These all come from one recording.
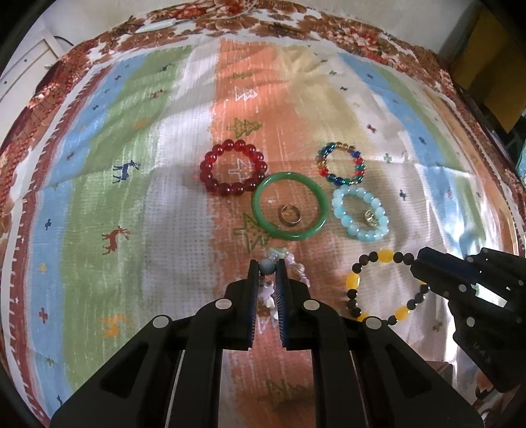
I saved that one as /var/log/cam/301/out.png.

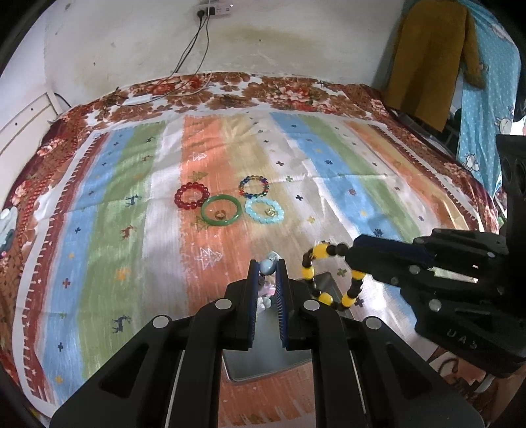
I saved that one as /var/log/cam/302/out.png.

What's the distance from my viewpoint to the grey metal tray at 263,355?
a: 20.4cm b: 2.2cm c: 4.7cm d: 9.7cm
a: 20.4cm

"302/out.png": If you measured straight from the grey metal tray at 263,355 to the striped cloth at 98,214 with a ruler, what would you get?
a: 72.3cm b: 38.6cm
b: 38.6cm

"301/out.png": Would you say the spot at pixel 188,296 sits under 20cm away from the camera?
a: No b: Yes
b: Yes

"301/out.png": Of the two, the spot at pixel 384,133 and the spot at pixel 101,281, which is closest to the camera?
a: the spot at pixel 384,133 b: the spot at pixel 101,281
b: the spot at pixel 101,281

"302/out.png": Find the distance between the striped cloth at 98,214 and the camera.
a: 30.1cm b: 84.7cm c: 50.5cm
a: 30.1cm

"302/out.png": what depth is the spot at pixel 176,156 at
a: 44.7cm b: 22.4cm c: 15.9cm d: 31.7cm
a: 44.7cm

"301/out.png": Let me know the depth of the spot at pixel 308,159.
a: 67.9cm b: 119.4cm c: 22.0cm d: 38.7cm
c: 22.0cm

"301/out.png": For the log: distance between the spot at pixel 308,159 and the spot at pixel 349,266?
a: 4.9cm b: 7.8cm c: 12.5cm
c: 12.5cm

